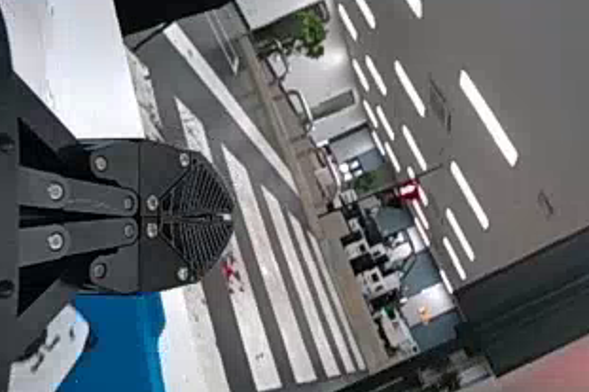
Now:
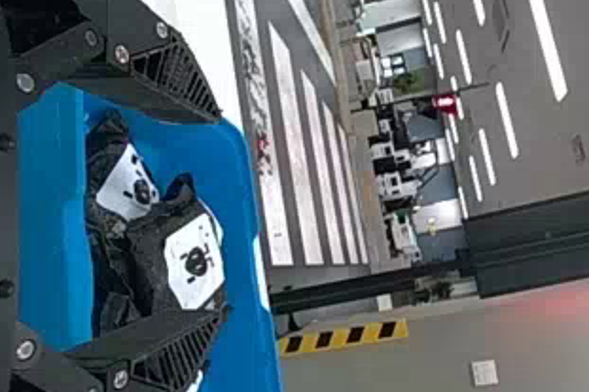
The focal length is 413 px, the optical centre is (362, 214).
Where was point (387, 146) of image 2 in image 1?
[361, 244]
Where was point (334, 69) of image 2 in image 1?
[294, 180]
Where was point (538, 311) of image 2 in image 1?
[562, 379]
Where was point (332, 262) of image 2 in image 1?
[326, 375]
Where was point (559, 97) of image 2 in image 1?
[512, 162]
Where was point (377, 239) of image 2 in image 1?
[370, 339]
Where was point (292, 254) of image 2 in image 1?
[280, 375]
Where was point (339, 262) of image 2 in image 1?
[334, 373]
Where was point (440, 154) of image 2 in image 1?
[414, 242]
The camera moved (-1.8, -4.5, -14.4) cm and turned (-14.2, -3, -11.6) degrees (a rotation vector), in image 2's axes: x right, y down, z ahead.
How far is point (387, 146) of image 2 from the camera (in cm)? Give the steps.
Match in image 1: (361, 244)
Lens distortion: small
With the camera's turn undone = (361, 244) rotated by (14.2, 3, 11.6) degrees = (387, 143)
Disparity in y = 143 - 146 = -3 px, too small to triangulate
Depth by eye: about 863.7 cm
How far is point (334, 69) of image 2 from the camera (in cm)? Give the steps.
Match in image 1: (294, 180)
Lens distortion: small
With the camera's turn undone = (294, 180) rotated by (14.2, 3, 11.6) degrees = (332, 62)
Disparity in y = 62 - 69 = -7 px, too small to triangulate
Depth by eye: about 706.6 cm
